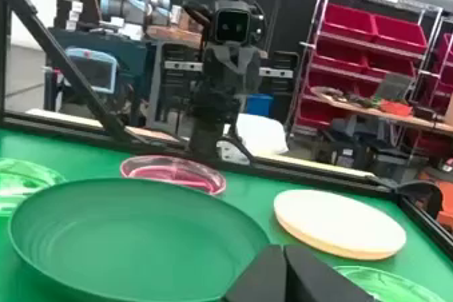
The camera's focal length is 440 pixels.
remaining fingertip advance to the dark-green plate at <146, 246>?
30.7cm

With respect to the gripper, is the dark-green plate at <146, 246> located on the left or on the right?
left

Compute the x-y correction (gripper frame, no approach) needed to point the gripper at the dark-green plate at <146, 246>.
left by 10.9cm, down by 16.2cm

